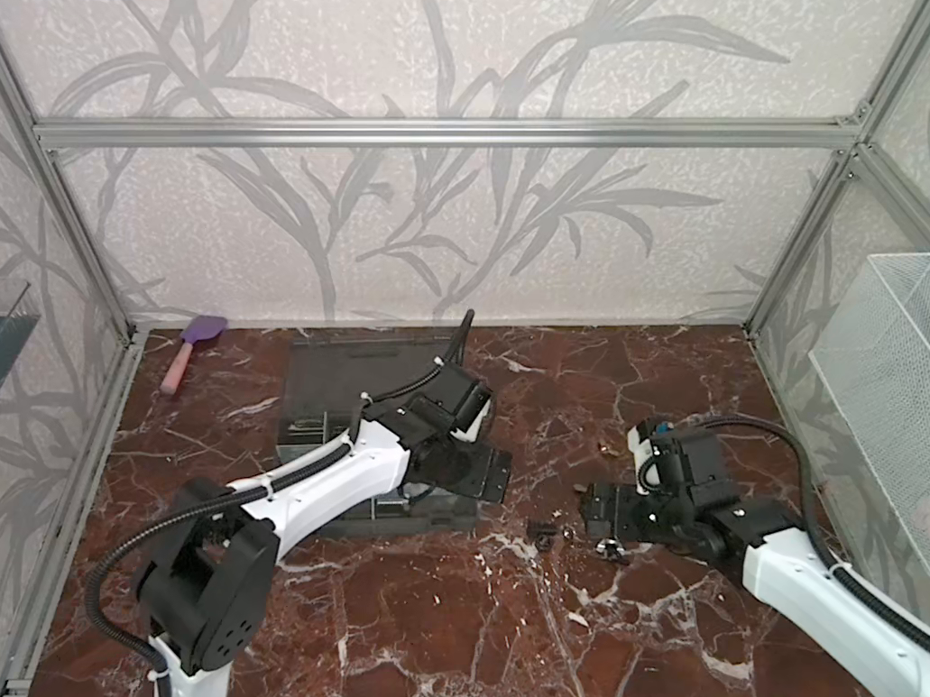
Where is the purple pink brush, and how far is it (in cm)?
(205, 325), 125.5 cm
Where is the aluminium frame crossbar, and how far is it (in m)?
(788, 134), 0.965 m
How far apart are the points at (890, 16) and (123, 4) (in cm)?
99.3
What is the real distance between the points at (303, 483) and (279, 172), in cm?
64.7
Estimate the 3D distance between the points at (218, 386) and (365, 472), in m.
0.637
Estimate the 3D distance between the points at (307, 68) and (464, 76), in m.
0.218
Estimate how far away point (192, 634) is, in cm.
49.4
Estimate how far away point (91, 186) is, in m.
1.043
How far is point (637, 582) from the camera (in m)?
0.929
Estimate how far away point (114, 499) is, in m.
1.011
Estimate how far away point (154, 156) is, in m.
1.014
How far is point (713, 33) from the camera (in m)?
0.889
